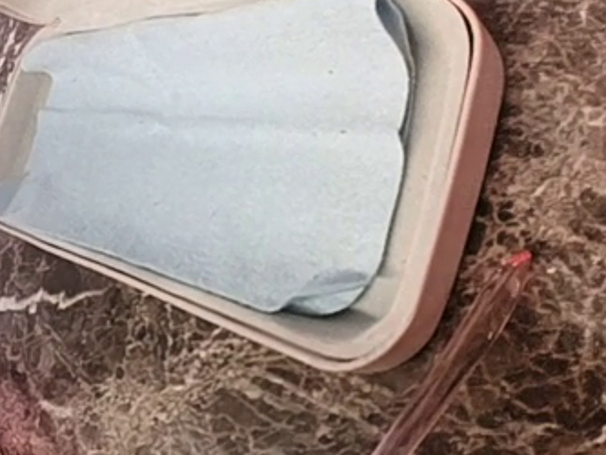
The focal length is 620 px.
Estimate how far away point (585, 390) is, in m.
0.08
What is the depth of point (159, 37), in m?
0.14
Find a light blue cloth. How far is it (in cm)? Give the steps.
Pixel: (221, 151)
Opposite edges: (175, 278), (240, 7)
Size in pixels = √((240 − 175)² + (278 − 7)²) = 279 px
True size ≈ 5.8 cm
Depth = focal length × true size / size in pixels = 620 × 5.8 / 279 = 12.9 cm
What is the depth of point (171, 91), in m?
0.15
